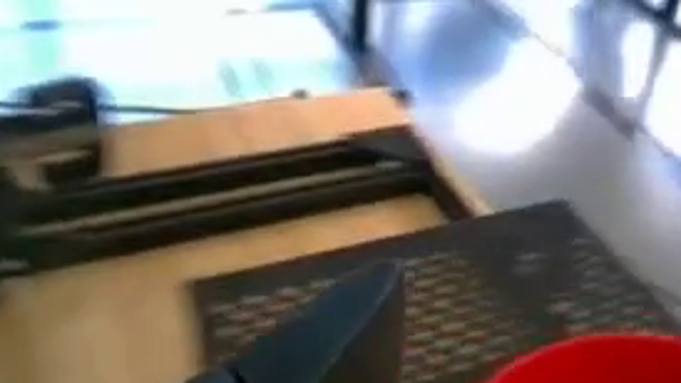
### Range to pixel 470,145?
About 7.5 feet.

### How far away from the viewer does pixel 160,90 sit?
About 8.2 feet.

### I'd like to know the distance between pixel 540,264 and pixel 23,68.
About 7.8 feet.

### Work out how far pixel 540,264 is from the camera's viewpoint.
About 1.4 feet.

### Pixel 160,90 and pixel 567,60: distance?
About 4.4 feet.

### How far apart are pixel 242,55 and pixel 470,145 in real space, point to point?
About 2.8 feet.

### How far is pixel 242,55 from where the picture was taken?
About 8.8 feet.

